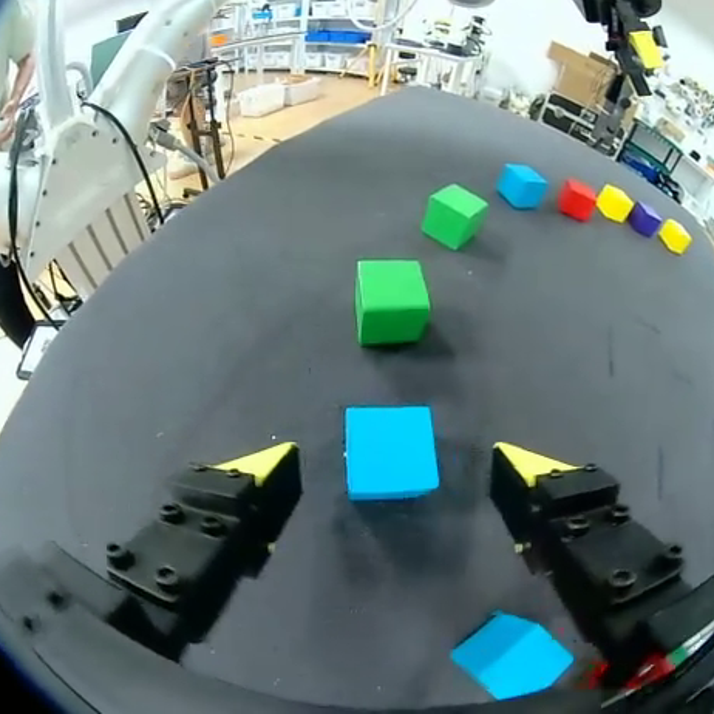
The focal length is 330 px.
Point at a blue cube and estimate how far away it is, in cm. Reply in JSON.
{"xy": [390, 450], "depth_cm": 10.5}
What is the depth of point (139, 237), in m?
0.388
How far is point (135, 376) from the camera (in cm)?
12.5
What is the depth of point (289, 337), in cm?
15.6
